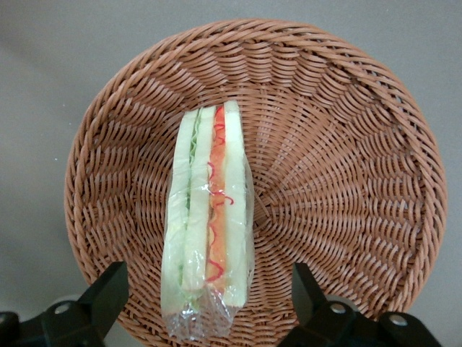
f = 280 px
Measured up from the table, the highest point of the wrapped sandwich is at 135 millimetres.
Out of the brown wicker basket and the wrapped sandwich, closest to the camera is the wrapped sandwich.
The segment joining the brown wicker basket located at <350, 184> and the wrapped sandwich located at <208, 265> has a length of 154 millimetres.
